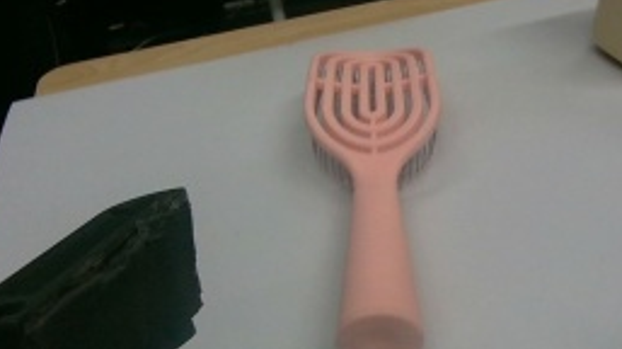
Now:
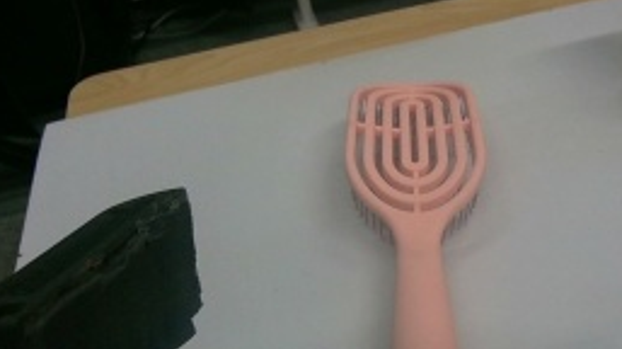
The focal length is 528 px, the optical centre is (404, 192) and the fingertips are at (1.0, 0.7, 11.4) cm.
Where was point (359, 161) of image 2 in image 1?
[318, 111]
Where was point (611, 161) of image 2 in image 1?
[565, 117]
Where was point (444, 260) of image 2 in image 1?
[400, 195]
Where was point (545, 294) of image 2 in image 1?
[501, 228]
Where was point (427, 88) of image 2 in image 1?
[386, 53]
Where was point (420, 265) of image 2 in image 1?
[374, 195]
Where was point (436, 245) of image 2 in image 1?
[392, 181]
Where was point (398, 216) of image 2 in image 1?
[355, 157]
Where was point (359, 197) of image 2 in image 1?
[318, 144]
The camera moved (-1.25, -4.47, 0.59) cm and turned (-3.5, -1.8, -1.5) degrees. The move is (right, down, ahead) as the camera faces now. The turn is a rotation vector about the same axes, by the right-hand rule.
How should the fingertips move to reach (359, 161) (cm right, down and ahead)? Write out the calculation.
In image 1: (318, 111)
Lens distortion: small
Corrected for the turn = (318, 111) rotated by (3.5, 1.8, 1.5) degrees = (337, 76)
Disparity in y = 76 − 161 = -85 px
Pixels from centre = 76 − 192 = -116 px
Depth = (focal length × move down − pixels from centre × move ahead) ÷ disparity = (528 × (-4.47) − (-116) × 0.59) ÷ (-85) = (-2360.16 − (-68.44)) ÷ (-85) = -2291.72 ÷ (-85) = 27.0 cm
Right of the camera = (x − centre x) × depth ÷ focal length = (359 − 404) × 27.0 ÷ 528 = -2.3 cm
Down from the camera = (y − centre y) × depth ÷ focal length = (161 − 192) × 27.0 ÷ 528 = -1.6 cm
Offset = (right, down, depth) − fingertips = (-2.3, -1.6, 27.0) − (1.0, 0.7, 11.4) = (-3.3, -2.3, 15.6) cm
Between the fingers? no
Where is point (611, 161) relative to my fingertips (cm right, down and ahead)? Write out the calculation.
In image 1: (565, 117)
Lens distortion: small
Corrected for the turn = (565, 117) rotated by (3.5, 1.8, 1.5) degrees = (587, 87)
Disparity in y = 87 − 161 = -74 px
Pixels from centre = 87 − 192 = -105 px
Depth = (focal length × move down − pixels from centre × move ahead) ÷ disparity = (528 × (-4.47) − (-105) × 0.59) ÷ (-74) = (-2360.16 − (-61.95)) ÷ (-74) = -2298.21 ÷ (-74) = 31.1 cm
Right of the camera = (x − centre x) × depth ÷ focal length = (611 − 404) × 31.1 ÷ 528 = 12.2 cm
Down from the camera = (y − centre y) × depth ÷ focal length = (161 − 192) × 31.1 ÷ 528 = -1.8 cm
Offset = (right, down, depth) − fingertips = (12.2, -1.8, 31.1) − (1.0, 0.7, 11.4) = (11.2, -2.5, 19.7) cm
Between the fingers? no
